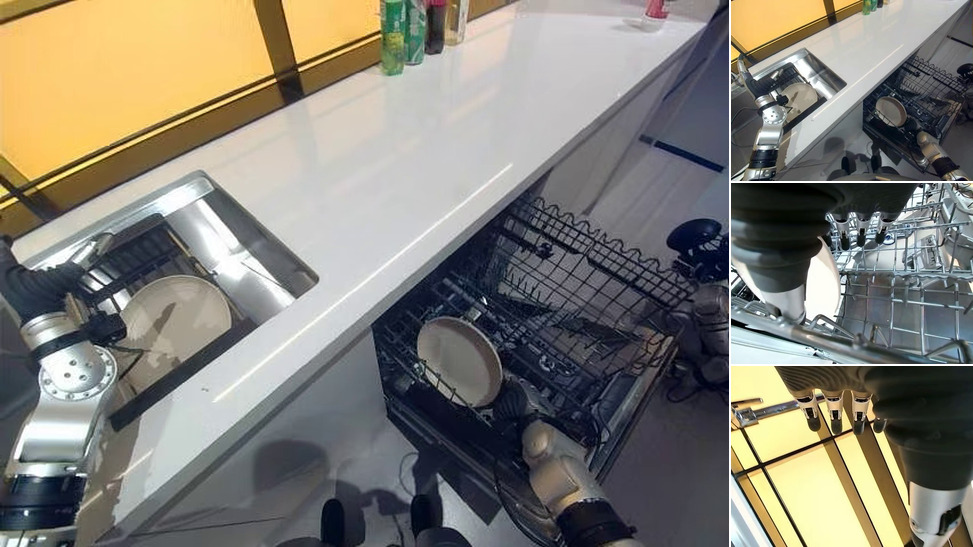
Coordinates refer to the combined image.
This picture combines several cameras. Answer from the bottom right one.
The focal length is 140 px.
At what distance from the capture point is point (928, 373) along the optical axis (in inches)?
1.82

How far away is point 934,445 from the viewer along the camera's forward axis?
5.3 cm

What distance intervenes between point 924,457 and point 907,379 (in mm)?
28

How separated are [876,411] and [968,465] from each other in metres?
0.041

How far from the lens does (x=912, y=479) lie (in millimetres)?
67

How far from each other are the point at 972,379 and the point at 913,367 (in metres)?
0.018

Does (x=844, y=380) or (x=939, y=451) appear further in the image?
(x=844, y=380)

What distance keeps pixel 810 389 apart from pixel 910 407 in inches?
2.53

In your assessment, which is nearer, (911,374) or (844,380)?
(911,374)

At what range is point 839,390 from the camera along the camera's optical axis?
87mm

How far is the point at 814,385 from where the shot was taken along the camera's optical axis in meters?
0.082

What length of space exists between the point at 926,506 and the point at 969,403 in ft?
0.153

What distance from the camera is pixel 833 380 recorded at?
0.244 feet

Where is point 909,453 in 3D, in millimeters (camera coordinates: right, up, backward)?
(24, 1, -60)

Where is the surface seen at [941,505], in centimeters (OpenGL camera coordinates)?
(4.1, -2.2, -6.7)

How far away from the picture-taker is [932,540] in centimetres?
7.8

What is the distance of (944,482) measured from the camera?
0.061 meters

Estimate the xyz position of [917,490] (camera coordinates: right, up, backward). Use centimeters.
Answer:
(3.1, -1.6, -6.9)

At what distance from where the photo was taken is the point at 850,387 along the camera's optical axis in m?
0.079
